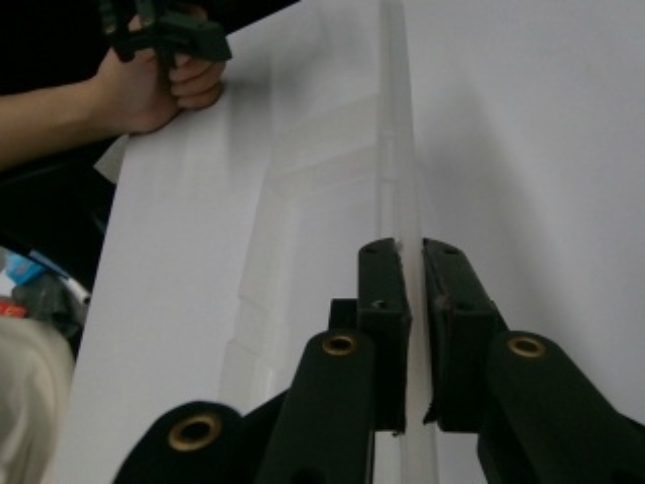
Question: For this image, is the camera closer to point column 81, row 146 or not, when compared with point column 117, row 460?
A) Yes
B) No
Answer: B

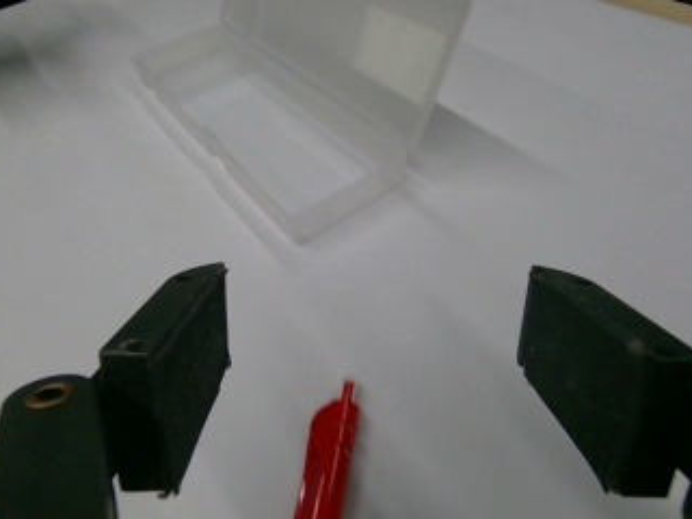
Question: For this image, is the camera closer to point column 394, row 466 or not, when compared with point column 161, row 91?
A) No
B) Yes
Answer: B

